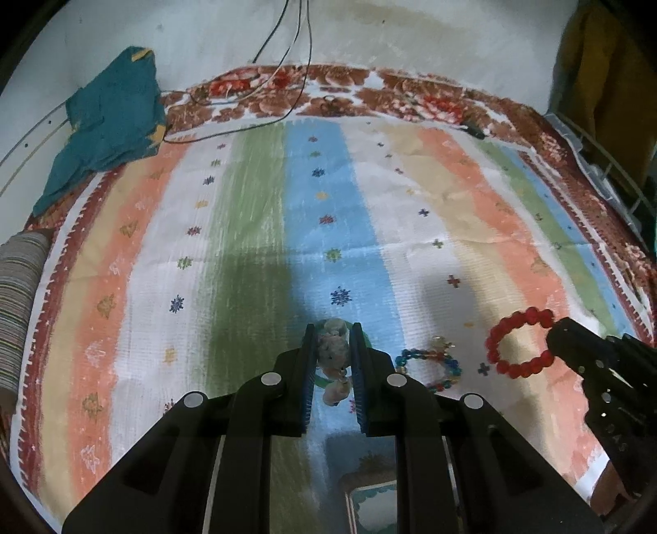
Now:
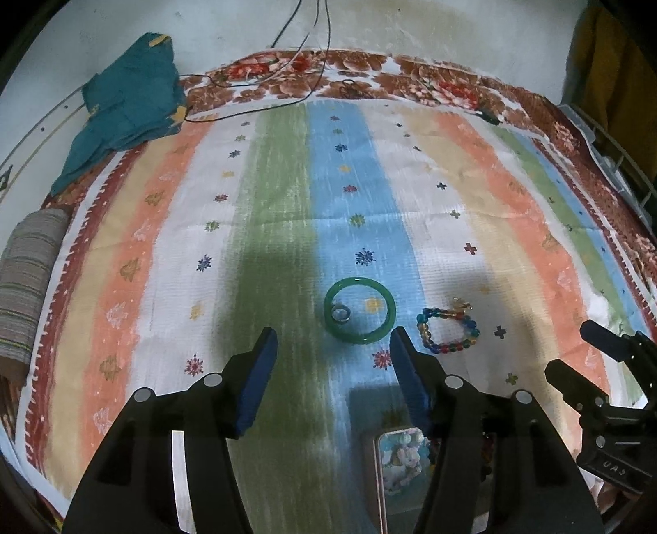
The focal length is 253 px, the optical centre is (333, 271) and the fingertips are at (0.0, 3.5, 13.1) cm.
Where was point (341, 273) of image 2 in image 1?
[316, 315]
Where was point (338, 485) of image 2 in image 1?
[320, 529]
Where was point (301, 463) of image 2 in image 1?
[281, 509]
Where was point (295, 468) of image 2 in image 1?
[275, 512]
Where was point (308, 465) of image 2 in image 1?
[289, 511]
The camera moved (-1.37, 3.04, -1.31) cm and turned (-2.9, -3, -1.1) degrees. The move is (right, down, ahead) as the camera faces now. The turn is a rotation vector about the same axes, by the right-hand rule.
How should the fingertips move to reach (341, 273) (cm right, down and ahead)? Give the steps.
Match in image 1: (316, 315)
Lens distortion: small
With the camera's turn undone = (316, 315) rotated by (2.9, 3, 1.1) degrees = (329, 302)
Shift in y = 302 - 273 = 29 px
Pixels from centre = 302 - 271 = 31 px
Depth = (focal length * move down - pixels from centre * move ahead) / shift = (253 * 3.04 - 31 * (-1.31)) / 29 = (769.12 - (-40.61)) / 29 = 809.73 / 29 = 27.9 cm
Right of the camera = (x - centre x) * depth / focal length = (341 - 333) * 27.9 / 253 = 0.9 cm
Down from the camera = (y - centre y) * depth / focal length = (273 - 271) * 27.9 / 253 = 0.2 cm
From the fingertips = (right, down, depth) - fingertips = (0.9, 0.2, 27.9) - (0.0, 3.5, 13.1) = (0.9, -3.3, 14.8) cm
Between the fingers? no
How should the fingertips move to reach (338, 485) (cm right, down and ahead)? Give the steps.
Match in image 1: (320, 529)
Lens distortion: too large to triangulate
Depth ≈ 15.8 cm
Right of the camera ≈ 0.5 cm
Down from the camera ≈ 18.2 cm
From the fingertips = (right, down, depth) - fingertips = (0.5, 18.2, 15.8) - (0.0, 3.5, 13.1) = (0.5, 14.7, 2.7) cm
Between the fingers? no
